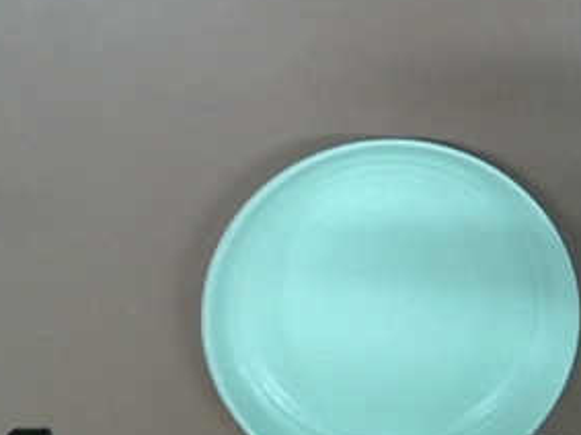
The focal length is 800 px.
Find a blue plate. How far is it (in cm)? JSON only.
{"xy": [389, 314], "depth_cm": 44.5}
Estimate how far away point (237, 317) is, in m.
0.44
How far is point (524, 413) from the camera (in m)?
0.44
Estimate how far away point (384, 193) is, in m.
0.43
